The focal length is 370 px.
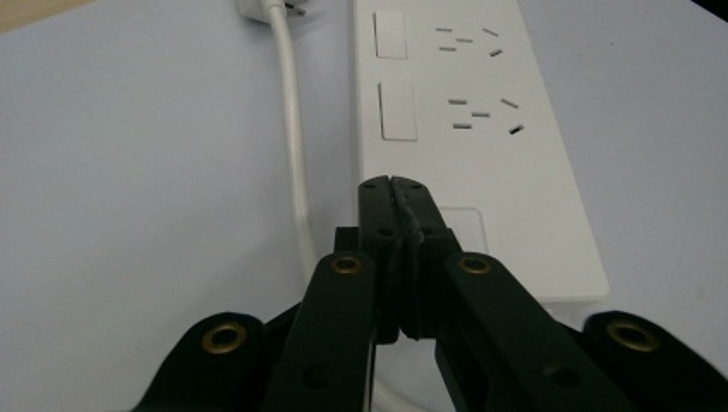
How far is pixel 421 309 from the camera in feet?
0.269

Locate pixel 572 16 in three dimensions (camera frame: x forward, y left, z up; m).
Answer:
(0.231, -0.130, 0.119)

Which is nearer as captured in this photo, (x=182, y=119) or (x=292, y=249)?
(x=292, y=249)

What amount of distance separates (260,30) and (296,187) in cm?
11.1

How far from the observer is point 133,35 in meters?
0.187

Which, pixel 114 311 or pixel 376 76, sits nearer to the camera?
pixel 114 311

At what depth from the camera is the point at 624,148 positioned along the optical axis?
0.186 meters

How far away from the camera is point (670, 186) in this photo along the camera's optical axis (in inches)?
7.04

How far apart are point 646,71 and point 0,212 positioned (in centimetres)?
32.1

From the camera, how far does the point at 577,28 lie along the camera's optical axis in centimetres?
22.6

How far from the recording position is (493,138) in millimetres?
148

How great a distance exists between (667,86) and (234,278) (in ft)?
0.825

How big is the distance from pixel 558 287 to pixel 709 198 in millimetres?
119

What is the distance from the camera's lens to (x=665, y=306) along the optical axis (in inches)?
5.93

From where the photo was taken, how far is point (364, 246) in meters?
0.082

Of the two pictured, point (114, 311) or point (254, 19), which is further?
point (254, 19)

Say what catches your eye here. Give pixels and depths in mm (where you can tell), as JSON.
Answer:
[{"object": "rocker switch", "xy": [399, 112], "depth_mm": 148}, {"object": "plug", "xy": [263, 6]}]

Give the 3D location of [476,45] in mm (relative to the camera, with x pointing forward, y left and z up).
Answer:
(170, -51, 74)
